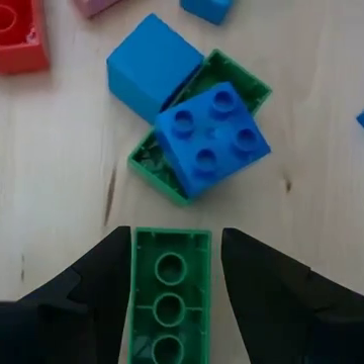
<question>how far forward must the claw go to be level with the blue studded brick @ (212, 136)
(A) 0.01 metres (B) 0.02 metres</question>
<answer>(B) 0.02 metres</answer>
<question>If the hand keeps moving straight where it points, how far until the fingertips are level with the long green brick @ (169, 293) (m)? Roughly is fine.</question>
<answer>0.01 metres</answer>
<question>Need depth of the blue cube @ (151, 77) from the camera.
(A) 0.13 metres (B) 0.09 metres</question>
<answer>(A) 0.13 metres</answer>
